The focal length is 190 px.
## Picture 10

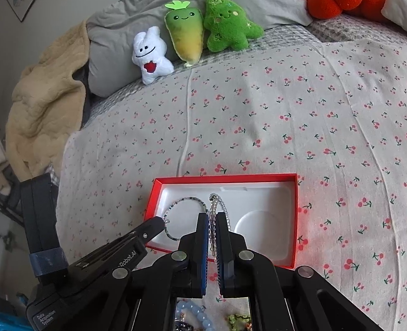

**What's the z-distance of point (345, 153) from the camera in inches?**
8.0

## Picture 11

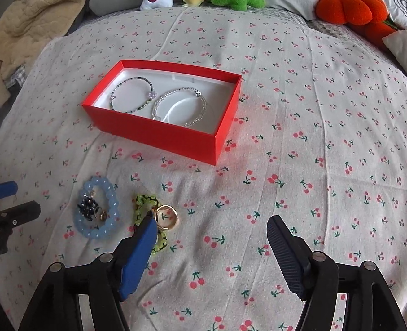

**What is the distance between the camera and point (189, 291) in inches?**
5.6

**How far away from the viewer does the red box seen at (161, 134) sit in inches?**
7.4

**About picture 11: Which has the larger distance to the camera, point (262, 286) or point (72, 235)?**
point (72, 235)

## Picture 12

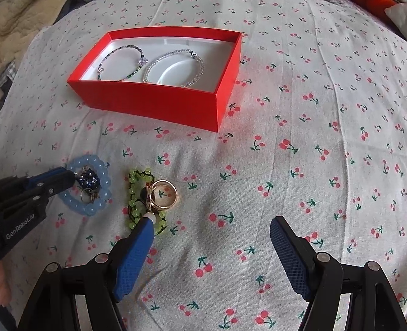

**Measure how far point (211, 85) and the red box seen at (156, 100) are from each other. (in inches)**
1.9

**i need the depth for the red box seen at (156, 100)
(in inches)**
6.1

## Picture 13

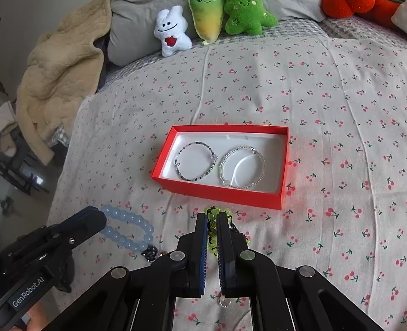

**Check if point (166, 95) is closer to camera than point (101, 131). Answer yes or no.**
Yes

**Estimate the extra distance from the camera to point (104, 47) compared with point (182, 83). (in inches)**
10.8

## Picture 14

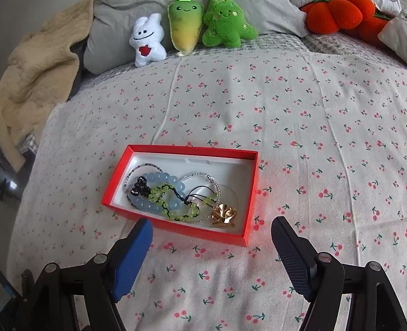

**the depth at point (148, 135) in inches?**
13.1

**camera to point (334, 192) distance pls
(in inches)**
7.6

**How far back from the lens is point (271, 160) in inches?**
9.4

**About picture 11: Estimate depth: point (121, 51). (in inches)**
13.2

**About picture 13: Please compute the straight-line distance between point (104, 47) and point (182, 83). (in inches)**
24.8

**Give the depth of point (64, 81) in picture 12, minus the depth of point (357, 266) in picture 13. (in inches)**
3.7

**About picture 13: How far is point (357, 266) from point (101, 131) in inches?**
26.2

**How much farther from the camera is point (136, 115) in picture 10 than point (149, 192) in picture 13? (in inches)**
4.5

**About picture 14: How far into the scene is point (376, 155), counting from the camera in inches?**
7.8

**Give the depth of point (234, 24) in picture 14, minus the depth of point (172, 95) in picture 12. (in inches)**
11.1

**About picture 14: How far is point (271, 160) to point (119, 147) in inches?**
10.4

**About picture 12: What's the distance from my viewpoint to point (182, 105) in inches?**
6.0

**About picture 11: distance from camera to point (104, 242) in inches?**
6.5

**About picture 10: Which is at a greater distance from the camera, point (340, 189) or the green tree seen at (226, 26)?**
green tree seen at (226, 26)

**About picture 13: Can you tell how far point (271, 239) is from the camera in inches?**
8.1

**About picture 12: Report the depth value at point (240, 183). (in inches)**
5.9

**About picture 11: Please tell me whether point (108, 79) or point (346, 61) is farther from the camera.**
point (346, 61)

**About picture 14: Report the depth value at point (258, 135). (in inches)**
10.7

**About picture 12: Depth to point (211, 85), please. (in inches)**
6.0

